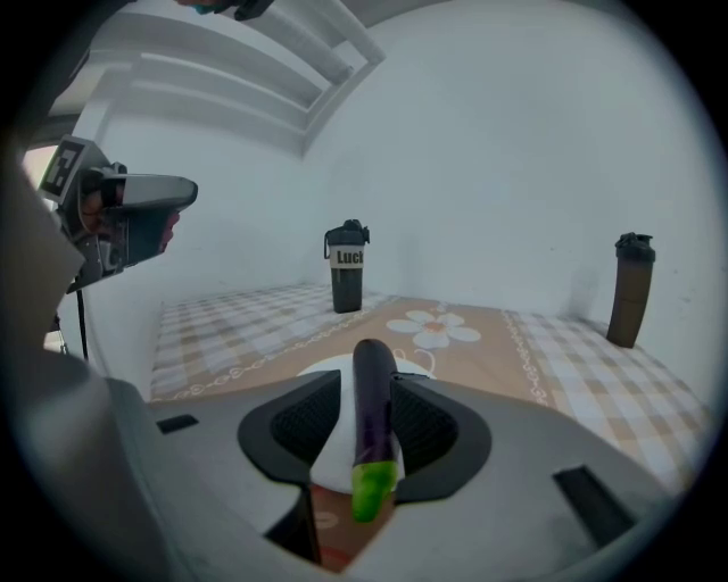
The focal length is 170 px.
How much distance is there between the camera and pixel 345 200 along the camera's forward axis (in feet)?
2.09

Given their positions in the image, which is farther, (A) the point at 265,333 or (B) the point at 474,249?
(B) the point at 474,249

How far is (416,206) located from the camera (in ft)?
1.60

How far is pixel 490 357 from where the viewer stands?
20.2cm

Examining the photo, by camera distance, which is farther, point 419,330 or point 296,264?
point 296,264

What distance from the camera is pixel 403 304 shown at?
1.545 feet

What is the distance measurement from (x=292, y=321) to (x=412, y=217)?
1.467ft

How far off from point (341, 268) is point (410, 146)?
1.563 feet

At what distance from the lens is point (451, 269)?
462 millimetres

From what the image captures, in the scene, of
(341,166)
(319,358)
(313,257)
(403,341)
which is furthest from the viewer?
(313,257)

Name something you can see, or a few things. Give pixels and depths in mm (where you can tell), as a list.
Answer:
- dark bottle [631, 289]
- dark purple eggplant [372, 398]
- black flask [348, 267]: 377 mm

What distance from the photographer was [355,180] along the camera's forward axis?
0.60 metres

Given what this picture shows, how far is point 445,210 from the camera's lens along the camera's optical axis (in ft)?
1.46

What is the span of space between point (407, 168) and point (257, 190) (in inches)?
24.70

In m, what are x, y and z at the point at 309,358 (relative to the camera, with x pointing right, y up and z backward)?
(-0.076, -0.098, -0.220)

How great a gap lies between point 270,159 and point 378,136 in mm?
508

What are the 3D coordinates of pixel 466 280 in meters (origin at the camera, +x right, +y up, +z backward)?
(0.285, 0.022, -0.441)

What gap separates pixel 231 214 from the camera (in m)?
0.56
